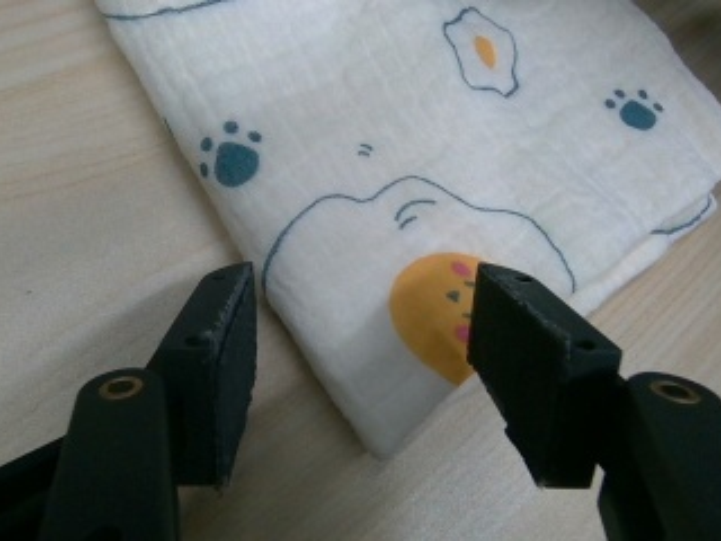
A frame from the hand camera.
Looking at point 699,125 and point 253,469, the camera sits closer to point 253,469.
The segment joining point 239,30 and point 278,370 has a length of 8.3 cm.
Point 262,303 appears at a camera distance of 11.3 cm.
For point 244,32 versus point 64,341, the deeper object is point 244,32.
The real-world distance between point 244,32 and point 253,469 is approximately 10.3 cm.
